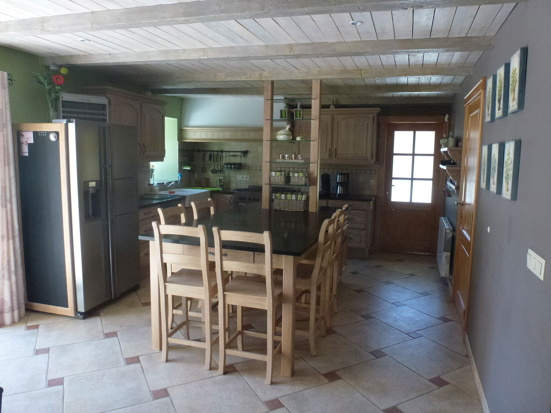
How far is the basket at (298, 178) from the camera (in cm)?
439.4
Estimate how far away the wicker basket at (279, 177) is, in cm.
446.8
